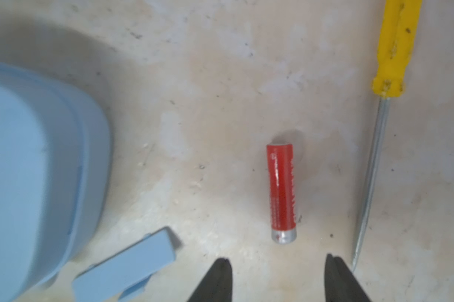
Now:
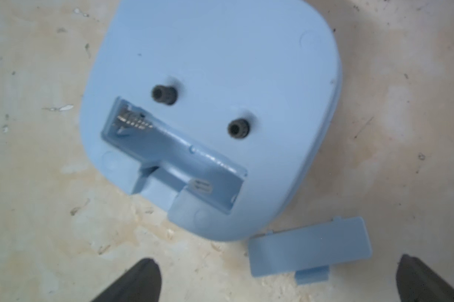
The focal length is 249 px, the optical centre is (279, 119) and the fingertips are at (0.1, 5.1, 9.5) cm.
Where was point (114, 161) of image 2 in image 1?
out of view
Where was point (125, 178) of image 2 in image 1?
out of view
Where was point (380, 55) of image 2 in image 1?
[145, 88]
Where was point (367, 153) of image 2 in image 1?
[157, 175]
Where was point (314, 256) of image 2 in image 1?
[129, 275]
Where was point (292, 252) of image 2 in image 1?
[110, 278]
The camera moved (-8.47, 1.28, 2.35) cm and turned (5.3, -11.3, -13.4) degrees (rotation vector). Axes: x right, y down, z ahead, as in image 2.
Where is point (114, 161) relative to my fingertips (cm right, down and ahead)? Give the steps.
Same point in image 1: out of view, so can't triangulate
Depth ≈ 9.4 cm
Right of the camera = (x - centre x) · depth / focal length = (114 - 279) · 9.4 / 249 = -6.2 cm
Down from the camera = (y - centre y) · depth / focal length = (161 - 119) · 9.4 / 249 = 1.6 cm
Offset = (right, down, depth) - fingertips = (-6.2, 1.6, 9.4) - (0.1, 5.1, 9.5) = (-6.3, -3.5, -0.1) cm
Between the fingers? no
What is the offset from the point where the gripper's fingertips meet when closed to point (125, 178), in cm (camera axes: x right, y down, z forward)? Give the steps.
Same point in image 1: out of view, so can't triangulate
Depth ≈ 9.4 cm
Right of the camera = (x - centre x) · depth / focal length = (125 - 279) · 9.4 / 249 = -5.8 cm
Down from the camera = (y - centre y) · depth / focal length = (178 - 119) · 9.4 / 249 = 2.2 cm
Offset = (right, down, depth) - fingertips = (-5.8, 2.2, 9.4) - (0.1, 5.1, 9.5) = (-5.9, -2.9, -0.1) cm
Between the fingers? no
